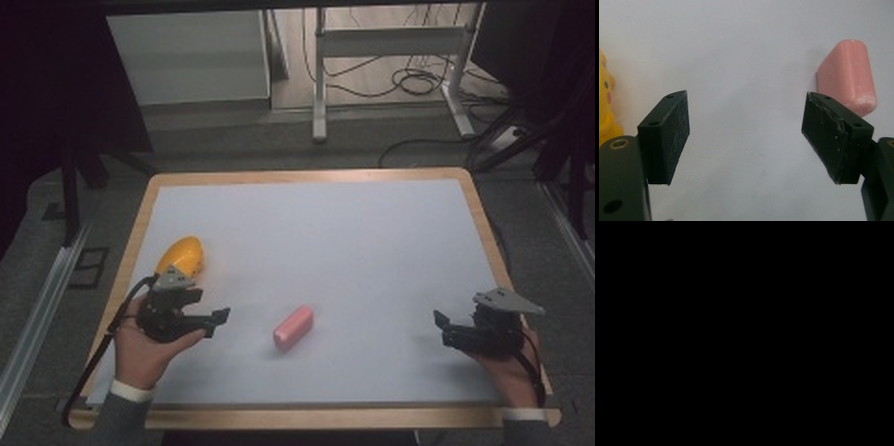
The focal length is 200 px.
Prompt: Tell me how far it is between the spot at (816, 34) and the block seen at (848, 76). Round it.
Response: About 4 in, straight-line.

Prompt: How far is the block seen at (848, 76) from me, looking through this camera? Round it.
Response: That's 7 in.

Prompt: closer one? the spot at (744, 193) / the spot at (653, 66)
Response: The spot at (744, 193), it seems.

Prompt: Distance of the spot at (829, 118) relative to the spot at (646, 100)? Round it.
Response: 7 in

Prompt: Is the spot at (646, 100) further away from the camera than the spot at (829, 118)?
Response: Yes.

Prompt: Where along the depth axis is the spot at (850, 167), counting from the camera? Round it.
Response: It's 3 in away.

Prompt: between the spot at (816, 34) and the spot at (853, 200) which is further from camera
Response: Farther: the spot at (816, 34)

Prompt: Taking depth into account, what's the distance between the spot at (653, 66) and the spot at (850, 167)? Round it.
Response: The distance is about 8 in.

